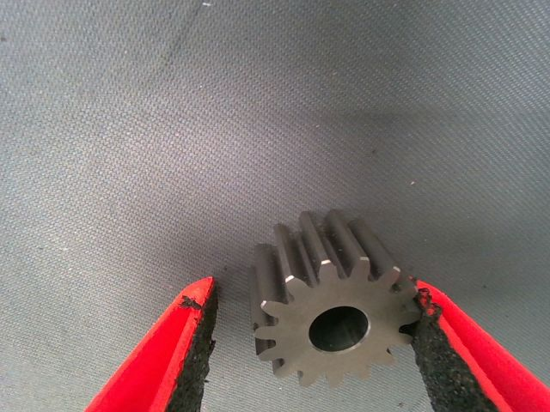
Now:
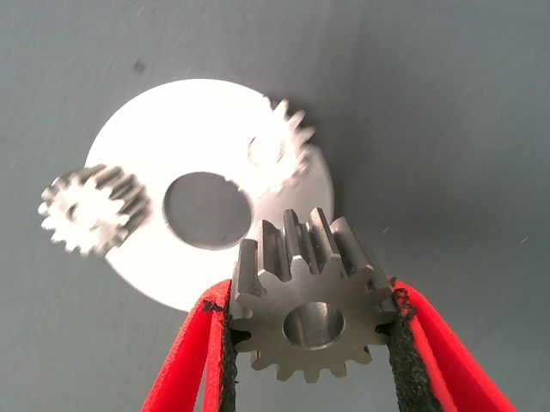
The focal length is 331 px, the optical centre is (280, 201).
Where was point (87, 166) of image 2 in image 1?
out of view
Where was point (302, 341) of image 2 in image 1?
moved
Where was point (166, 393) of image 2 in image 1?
on the gripper
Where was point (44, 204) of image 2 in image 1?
out of view
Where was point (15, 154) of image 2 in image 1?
out of view
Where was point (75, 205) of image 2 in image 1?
out of view
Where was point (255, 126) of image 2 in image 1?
out of view
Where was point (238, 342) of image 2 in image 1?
on the gripper
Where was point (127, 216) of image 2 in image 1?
out of view
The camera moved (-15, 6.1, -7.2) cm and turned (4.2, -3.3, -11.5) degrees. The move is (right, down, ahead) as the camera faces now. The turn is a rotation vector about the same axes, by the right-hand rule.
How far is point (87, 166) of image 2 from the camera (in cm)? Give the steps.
Same point in image 1: out of view, so can't triangulate
Depth by eye ≈ 16.9 cm
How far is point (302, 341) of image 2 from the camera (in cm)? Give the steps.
Same point in image 1: it moved, so can't triangulate
Depth by eye ≈ 8.5 cm
